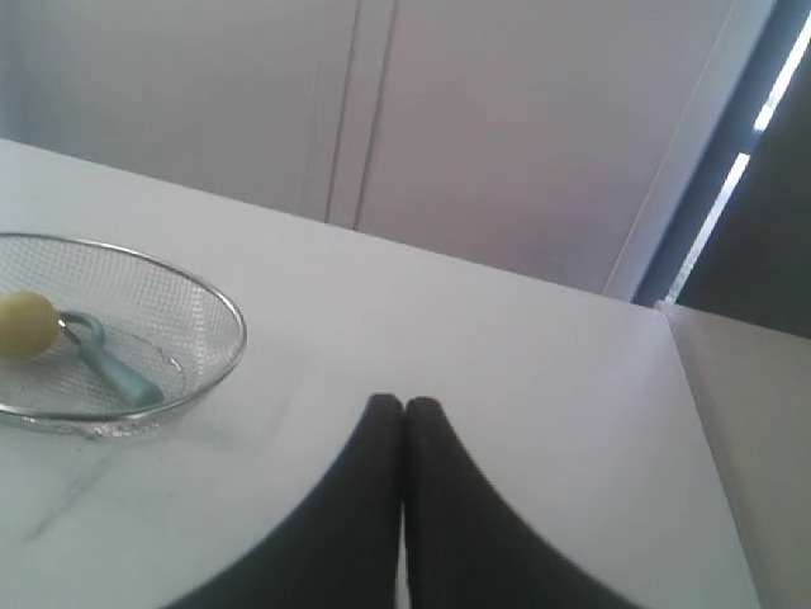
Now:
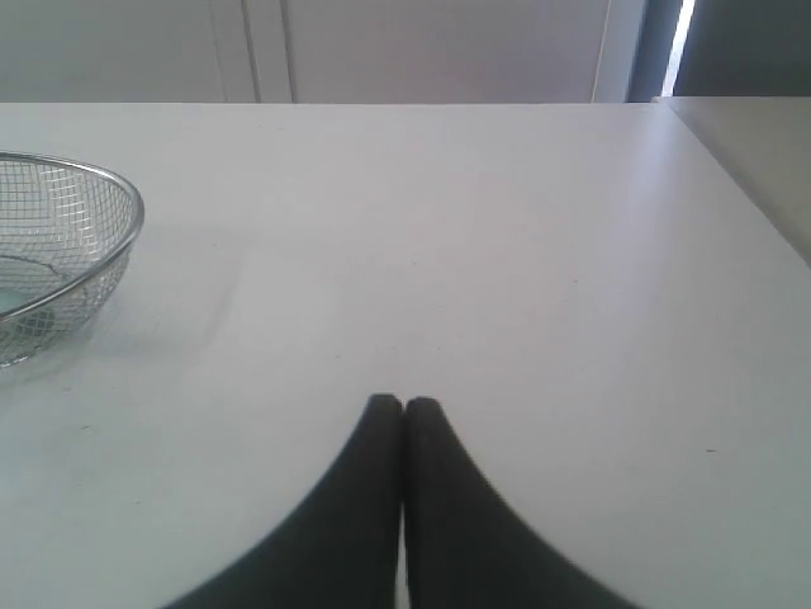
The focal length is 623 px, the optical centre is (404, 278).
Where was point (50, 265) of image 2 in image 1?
[160, 350]
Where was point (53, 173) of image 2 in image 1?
[184, 284]
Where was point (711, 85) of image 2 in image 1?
[718, 289]
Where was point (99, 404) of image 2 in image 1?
[184, 483]
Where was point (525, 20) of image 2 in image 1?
[571, 193]
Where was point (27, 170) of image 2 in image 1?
[164, 276]
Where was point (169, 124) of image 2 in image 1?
[263, 233]
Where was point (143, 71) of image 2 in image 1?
[243, 152]
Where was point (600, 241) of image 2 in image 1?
[575, 438]
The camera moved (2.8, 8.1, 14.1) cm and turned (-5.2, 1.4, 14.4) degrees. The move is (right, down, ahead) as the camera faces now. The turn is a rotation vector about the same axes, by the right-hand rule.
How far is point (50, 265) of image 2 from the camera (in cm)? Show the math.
Match in image 1: (160, 350)
Lens distortion: small
With the camera's turn undone = (160, 350) rotated by (5.2, -1.4, -14.4) degrees = (164, 354)
Shift in x = 164 - 50 = 114 px
Pixels from centre = 164 - 404 = -240 px
Depth = (focal length * move right - pixels from centre * move ahead) / shift = (623 * 2.8 - (-240) * 14.1) / 114 = (1744.4 - (-3384)) / 114 = 5128.4 / 114 = 45.0 cm
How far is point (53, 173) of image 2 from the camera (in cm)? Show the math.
Match in image 1: (184, 284)
Lens distortion: small
With the camera's turn undone = (184, 284) rotated by (5.2, -1.4, -14.4) degrees = (168, 285)
Shift in x = 168 - 53 = 115 px
Pixels from centre = 168 - 404 = -236 px
Depth = (focal length * move right - pixels from centre * move ahead) / shift = (623 * 2.8 - (-236) * 14.1) / 115 = (1744.4 - (-3327.6)) / 115 = 5072 / 115 = 44.1 cm
